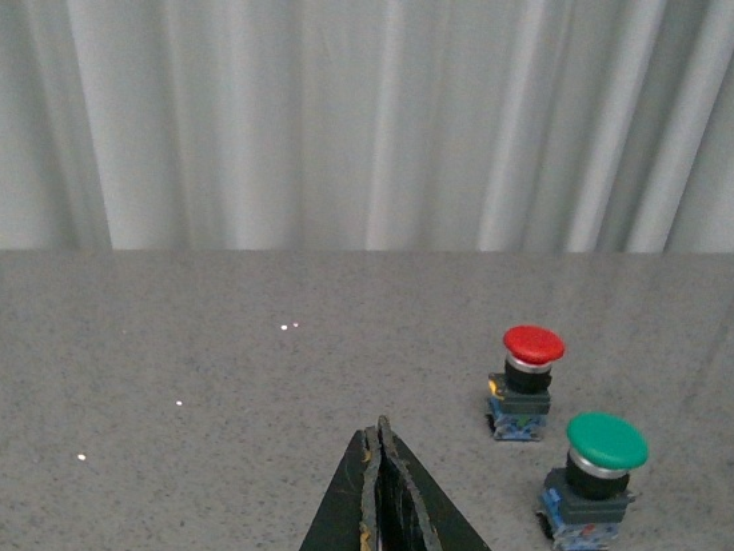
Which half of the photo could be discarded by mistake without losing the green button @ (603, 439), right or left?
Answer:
Left
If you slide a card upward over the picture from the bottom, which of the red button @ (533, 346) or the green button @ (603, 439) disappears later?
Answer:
The red button
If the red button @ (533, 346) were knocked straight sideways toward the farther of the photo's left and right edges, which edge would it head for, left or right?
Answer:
Left
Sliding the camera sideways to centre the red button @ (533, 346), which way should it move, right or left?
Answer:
Right
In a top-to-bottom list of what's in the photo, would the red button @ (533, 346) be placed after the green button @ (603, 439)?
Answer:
No
